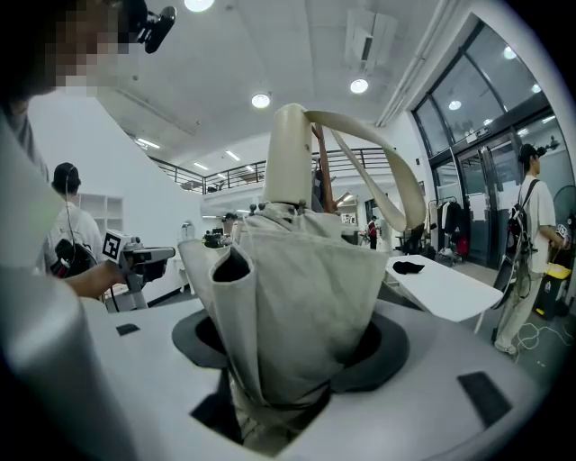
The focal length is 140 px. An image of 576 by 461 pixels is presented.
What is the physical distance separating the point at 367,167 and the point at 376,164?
33.9 centimetres

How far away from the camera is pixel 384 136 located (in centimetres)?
366.5

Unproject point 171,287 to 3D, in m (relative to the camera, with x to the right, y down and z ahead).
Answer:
(-2.318, 1.206, 2.089)

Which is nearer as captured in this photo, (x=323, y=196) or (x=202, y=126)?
(x=323, y=196)

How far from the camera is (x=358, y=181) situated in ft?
12.581

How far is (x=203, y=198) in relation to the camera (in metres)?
5.030

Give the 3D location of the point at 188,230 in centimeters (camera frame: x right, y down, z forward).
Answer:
(-229.7, 6.6, 274.5)

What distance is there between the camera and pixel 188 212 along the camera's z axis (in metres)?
2.794

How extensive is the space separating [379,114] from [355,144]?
1465 mm

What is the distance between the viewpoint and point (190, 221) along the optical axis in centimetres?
282.1

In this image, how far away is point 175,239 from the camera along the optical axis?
2.338 meters

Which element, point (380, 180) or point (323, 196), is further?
point (380, 180)

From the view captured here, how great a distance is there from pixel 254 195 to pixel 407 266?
4.491 metres

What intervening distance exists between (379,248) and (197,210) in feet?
20.725

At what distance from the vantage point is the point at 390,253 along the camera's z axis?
3.741 meters

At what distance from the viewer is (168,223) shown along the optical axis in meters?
2.223

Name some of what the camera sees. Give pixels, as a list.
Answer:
- umbrella (298,297)
